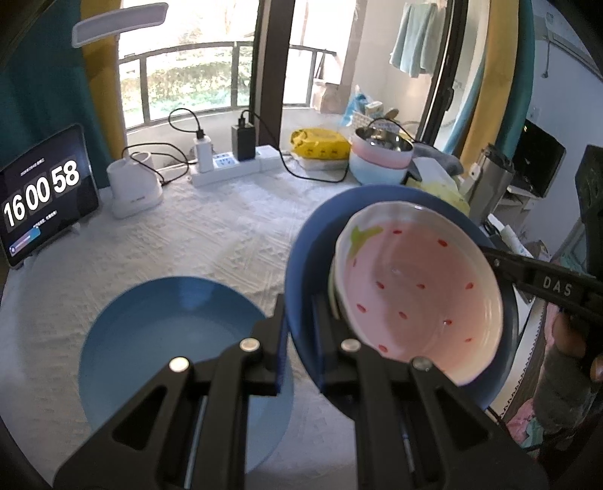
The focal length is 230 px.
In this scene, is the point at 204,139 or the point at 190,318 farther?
the point at 204,139

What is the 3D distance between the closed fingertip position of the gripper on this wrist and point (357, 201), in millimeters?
82

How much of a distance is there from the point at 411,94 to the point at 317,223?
260.4cm

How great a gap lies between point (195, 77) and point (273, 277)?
195.7 cm

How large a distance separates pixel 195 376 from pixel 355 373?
0.057 m

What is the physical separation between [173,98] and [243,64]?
64.5 centimetres

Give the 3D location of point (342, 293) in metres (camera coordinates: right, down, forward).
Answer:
(0.020, 0.024, 0.105)

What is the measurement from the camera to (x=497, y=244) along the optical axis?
35.3cm

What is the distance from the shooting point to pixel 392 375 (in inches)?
2.59

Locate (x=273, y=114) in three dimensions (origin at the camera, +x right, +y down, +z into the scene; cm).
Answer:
(-6.9, -33.7, 53.7)

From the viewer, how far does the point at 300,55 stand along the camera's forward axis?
1.691 m

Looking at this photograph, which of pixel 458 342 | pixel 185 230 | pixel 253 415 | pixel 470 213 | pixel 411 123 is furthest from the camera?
pixel 411 123

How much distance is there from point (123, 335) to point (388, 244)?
26.3 centimetres

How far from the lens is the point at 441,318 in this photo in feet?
0.463

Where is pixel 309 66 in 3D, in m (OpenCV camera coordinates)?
(0.098, -1.757, 1.802)

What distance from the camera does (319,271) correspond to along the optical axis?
134 millimetres

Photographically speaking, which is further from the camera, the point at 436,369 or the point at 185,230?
the point at 185,230

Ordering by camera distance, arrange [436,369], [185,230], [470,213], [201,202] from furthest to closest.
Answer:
[470,213], [201,202], [185,230], [436,369]

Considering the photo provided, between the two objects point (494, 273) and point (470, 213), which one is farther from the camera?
point (470, 213)

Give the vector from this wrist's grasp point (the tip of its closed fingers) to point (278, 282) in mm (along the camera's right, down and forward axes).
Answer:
(-24, 12, 138)

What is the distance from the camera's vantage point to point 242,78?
157.6 centimetres

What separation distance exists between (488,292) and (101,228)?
19.54 inches

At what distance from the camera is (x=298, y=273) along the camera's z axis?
0.121 metres

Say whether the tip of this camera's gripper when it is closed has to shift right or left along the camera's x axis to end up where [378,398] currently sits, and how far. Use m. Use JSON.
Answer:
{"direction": "right", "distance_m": 0.023}

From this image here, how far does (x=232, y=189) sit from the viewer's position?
39.7 cm

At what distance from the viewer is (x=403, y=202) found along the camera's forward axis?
15.5 cm

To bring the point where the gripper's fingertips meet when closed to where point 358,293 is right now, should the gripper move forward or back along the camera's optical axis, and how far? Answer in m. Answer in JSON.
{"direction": "forward", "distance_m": 0.031}
